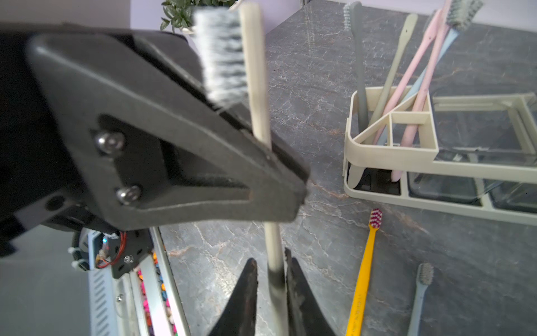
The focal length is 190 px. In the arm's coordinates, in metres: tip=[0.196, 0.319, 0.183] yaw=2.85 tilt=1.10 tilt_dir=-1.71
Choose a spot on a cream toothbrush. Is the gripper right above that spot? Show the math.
Cream toothbrush: pixel (230, 41)
Where the gripper would land: (270, 270)
Error right in the image ≈ 0.011 m (measured parallel to the ground, though from here the point appears left of the landing spot)
Error up in the image ≈ 0.045 m
Image right, in the arm's axes = (cos(yaw), sin(yaw)) = (cos(2.85), sin(2.85)) = (-0.958, 0.287)
Image up, in the arm's axes = (-sin(yaw), cos(yaw)) = (-0.287, -0.958)
Move = error right · image right + error up · image up = 0.011 · (-0.958, 0.287) + 0.045 · (-0.287, -0.958) = (-0.023, -0.040) m
Goal = tip + move = (0.196, 0.319) + (-0.023, -0.040) = (0.173, 0.279) m
Distance to move = √((-0.023)² + (-0.040)²) = 0.046 m
Lined up (within 0.02 m)? 0.046 ≥ 0.02, so no
